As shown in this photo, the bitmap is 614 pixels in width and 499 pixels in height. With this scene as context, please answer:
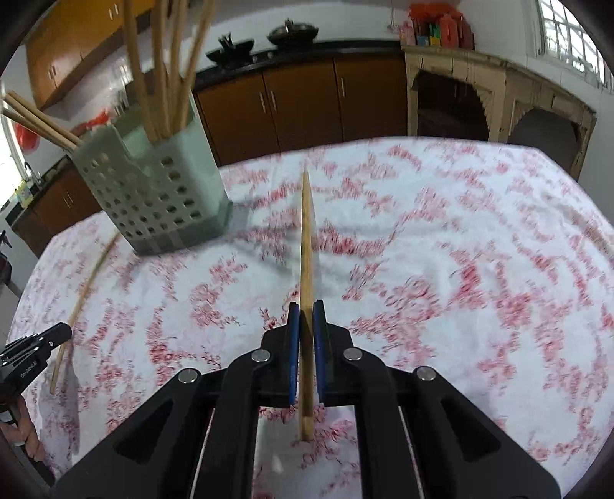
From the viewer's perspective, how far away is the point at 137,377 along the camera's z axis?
126 mm

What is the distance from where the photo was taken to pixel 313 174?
270 millimetres

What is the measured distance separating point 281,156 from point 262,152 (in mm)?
1126

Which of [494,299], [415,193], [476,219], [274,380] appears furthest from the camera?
[415,193]

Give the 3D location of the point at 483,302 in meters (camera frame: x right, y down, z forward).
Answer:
(0.124, 0.037, 0.129)

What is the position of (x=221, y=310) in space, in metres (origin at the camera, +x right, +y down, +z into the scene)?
(-0.062, 0.044, 0.161)

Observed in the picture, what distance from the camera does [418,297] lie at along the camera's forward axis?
0.14 metres

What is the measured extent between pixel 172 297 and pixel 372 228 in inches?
7.06

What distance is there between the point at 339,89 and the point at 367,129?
0.30 metres

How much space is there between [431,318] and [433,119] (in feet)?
3.60

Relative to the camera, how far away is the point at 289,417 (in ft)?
0.34

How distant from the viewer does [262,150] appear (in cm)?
130.7

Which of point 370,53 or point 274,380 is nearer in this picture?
point 274,380

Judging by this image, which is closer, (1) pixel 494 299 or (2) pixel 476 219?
(1) pixel 494 299

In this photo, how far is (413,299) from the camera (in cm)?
14.4

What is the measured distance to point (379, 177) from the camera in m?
0.25

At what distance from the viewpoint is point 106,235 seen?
0.28 metres

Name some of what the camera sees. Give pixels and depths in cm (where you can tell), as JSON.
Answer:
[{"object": "perforated holder", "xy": [161, 191], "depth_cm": 16.9}, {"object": "curved stick", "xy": [86, 288]}]
